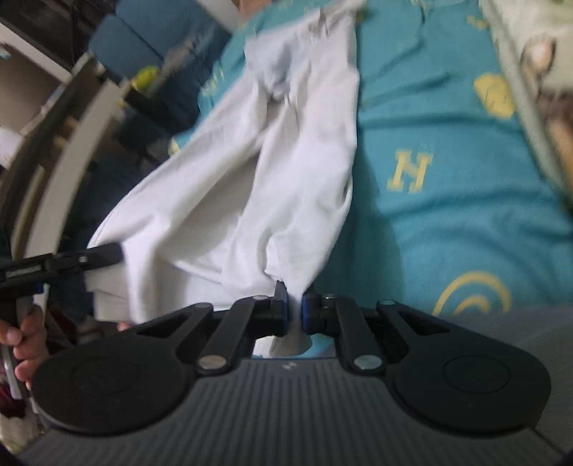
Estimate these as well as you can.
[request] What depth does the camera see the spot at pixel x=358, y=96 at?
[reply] Depth: 0.324 m.
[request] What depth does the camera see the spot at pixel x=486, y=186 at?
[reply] Depth: 0.202 m.
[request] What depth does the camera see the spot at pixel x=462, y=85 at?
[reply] Depth: 0.264 m.
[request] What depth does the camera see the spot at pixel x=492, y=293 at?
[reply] Depth: 0.175 m.
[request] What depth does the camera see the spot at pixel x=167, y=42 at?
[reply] Depth: 1.093 m.
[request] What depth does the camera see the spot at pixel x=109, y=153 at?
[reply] Depth: 1.280 m.
